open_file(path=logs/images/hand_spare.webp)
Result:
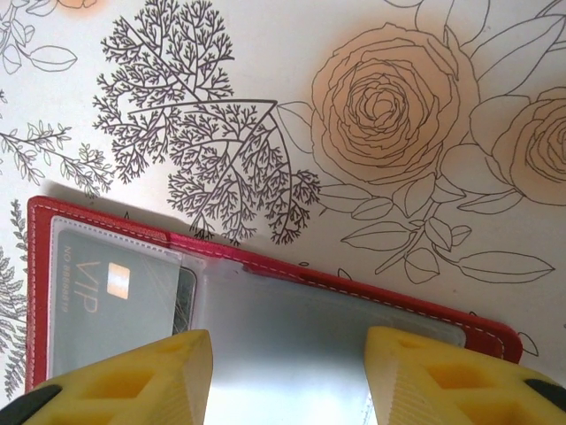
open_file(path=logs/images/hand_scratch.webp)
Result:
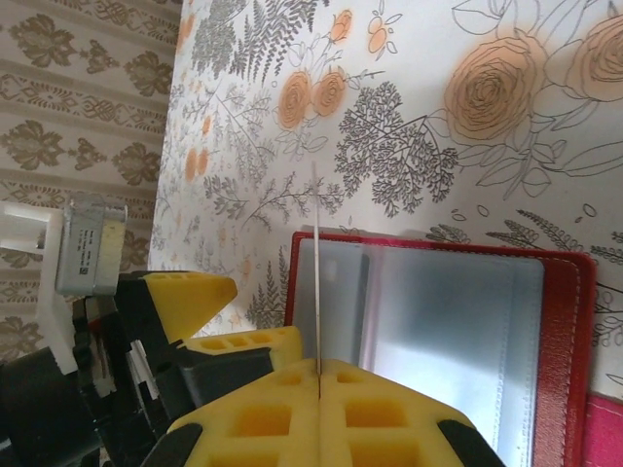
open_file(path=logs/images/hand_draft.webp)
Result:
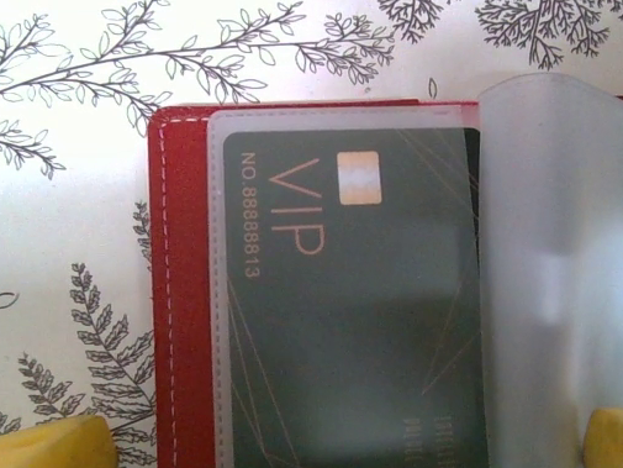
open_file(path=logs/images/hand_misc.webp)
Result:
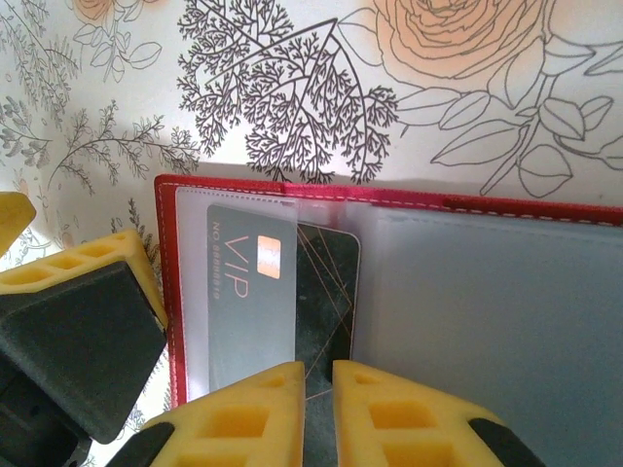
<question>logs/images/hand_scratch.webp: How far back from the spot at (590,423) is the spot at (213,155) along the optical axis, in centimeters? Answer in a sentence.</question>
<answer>Behind the spot at (590,423), at a greater camera distance, sits the spot at (213,155), by 26.8 centimeters.</answer>
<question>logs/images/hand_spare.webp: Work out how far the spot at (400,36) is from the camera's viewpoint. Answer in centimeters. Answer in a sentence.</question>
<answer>The spot at (400,36) has a depth from the camera of 8.3 centimeters.</answer>
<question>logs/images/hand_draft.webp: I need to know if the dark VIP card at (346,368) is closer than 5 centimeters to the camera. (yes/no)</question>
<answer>no</answer>
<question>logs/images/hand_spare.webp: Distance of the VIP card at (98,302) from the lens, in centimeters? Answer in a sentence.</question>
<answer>The scene depth at the VIP card at (98,302) is 12.0 centimeters.</answer>
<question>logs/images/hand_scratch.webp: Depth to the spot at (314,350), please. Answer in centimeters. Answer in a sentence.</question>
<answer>In camera coordinates, the spot at (314,350) has a depth of 21.5 centimeters.</answer>
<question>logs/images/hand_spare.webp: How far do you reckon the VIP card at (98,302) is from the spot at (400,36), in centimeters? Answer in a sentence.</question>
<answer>Going straight from the VIP card at (98,302) to the spot at (400,36) covers 12.5 centimeters.</answer>
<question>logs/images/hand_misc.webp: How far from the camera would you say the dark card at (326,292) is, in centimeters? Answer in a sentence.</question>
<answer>From the look of it, the dark card at (326,292) is 10.1 centimeters from the camera.</answer>
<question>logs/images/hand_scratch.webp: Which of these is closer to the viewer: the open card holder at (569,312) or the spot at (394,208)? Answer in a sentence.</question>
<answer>When the open card holder at (569,312) and the spot at (394,208) are compared by distance to the camera, the closer is the open card holder at (569,312).</answer>
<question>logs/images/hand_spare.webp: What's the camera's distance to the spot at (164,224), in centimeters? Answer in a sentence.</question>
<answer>Looking through the camera, the spot at (164,224) is about 11.3 centimeters away.</answer>
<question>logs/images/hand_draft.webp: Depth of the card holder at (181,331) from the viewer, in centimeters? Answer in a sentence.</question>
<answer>From where the picture was taken, the card holder at (181,331) is about 9.6 centimeters away.</answer>
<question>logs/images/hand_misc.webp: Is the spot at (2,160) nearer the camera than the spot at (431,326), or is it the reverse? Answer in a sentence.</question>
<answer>In the depth comparison of the spot at (2,160) and the spot at (431,326), the closer one is the spot at (431,326).</answer>
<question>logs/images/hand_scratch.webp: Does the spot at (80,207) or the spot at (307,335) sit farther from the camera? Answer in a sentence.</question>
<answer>Of the spot at (80,207) and the spot at (307,335), the one with the larger depth is the spot at (307,335).</answer>
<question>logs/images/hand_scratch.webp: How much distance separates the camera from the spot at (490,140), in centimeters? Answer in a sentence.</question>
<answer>Along the camera's viewing axis, the spot at (490,140) is 14.2 centimeters out.</answer>
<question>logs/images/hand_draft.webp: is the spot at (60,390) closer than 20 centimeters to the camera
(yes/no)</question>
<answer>yes</answer>
